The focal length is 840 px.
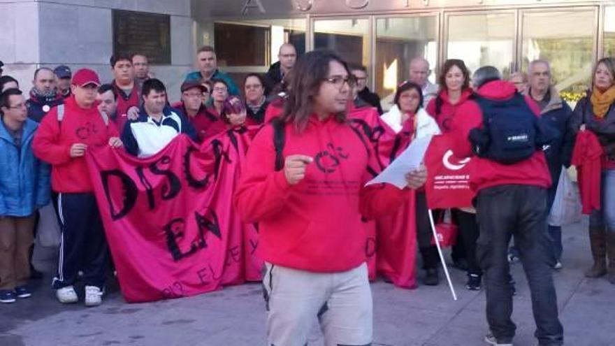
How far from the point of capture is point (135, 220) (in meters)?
7.09

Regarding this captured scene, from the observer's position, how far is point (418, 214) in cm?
746

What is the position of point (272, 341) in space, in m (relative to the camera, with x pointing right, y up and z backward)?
(-0.16, -0.79, -3.91)

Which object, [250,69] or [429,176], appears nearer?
[429,176]

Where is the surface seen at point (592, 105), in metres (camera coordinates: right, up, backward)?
(2.51, 0.59, -7.34)

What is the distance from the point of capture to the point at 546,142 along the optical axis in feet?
17.9

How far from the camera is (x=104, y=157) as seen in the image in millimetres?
6906

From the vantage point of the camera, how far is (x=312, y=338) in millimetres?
5945

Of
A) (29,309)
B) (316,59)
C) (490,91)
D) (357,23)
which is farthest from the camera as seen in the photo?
(357,23)

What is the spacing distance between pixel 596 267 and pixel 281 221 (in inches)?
185

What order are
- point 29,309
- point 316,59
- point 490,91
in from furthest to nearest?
point 29,309, point 490,91, point 316,59

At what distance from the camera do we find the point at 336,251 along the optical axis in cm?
379

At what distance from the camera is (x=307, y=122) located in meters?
3.82

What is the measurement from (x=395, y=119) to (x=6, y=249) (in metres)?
3.49

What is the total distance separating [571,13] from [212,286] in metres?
6.20

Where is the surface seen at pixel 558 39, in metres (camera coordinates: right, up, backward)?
(3.26, 1.73, -10.84)

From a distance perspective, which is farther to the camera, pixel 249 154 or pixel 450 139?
pixel 450 139

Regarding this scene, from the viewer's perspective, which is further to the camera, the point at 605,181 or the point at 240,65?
the point at 240,65

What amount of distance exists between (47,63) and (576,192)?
6.62 metres

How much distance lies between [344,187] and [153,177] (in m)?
3.66

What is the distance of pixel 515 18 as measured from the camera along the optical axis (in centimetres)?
1100

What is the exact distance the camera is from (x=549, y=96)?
745 centimetres

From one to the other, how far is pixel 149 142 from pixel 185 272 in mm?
1168
